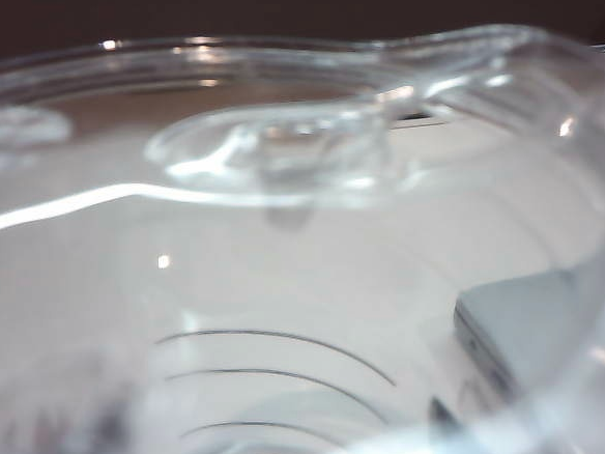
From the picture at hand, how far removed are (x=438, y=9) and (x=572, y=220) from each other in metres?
0.32

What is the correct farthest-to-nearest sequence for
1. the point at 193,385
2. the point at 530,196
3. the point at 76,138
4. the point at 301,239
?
the point at 76,138
the point at 530,196
the point at 301,239
the point at 193,385

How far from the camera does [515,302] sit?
204 millimetres

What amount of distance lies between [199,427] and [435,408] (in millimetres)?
90

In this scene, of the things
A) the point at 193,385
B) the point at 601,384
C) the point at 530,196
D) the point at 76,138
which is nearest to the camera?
the point at 601,384

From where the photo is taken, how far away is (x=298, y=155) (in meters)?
0.38

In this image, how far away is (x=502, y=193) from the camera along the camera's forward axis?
0.32 meters

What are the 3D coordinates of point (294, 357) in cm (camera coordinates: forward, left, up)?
(20.3, 0.3, -5.6)

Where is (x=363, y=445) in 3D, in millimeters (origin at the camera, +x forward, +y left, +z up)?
(170, -22, -79)

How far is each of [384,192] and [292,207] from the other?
0.220ft

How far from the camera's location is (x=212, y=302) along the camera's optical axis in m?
0.23

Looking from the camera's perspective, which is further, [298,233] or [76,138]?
[76,138]

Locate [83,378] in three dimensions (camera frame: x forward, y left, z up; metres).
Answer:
(0.197, 0.089, -0.062)

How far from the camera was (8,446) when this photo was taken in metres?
0.17

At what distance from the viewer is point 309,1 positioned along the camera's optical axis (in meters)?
0.48

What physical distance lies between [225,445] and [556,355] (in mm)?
130

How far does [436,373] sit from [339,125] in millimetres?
285

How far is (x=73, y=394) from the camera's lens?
19.1 centimetres

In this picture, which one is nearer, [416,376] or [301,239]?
[416,376]

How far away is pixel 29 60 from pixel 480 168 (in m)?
0.42

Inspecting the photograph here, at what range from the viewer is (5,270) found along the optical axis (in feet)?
0.85

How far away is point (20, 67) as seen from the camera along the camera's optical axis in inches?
18.17

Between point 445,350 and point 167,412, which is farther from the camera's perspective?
point 445,350
